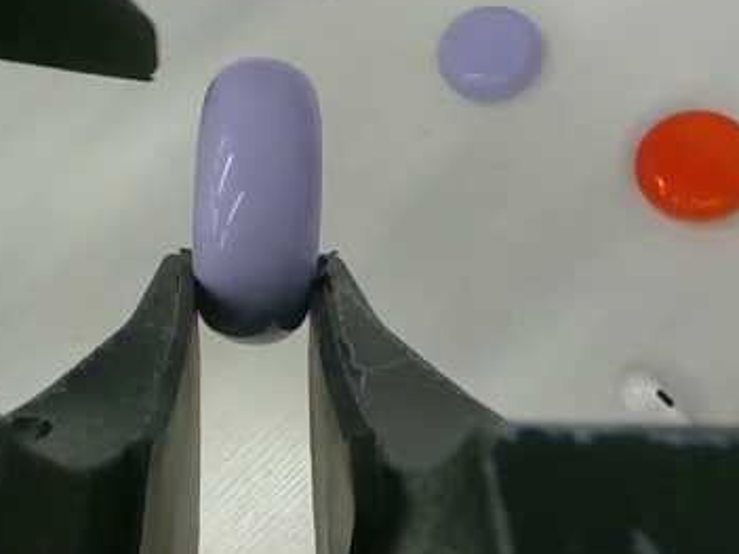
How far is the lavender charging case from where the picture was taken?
roughly 12.1 cm
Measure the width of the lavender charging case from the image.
roughly 1.9 cm
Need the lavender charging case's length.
roughly 4.4 cm
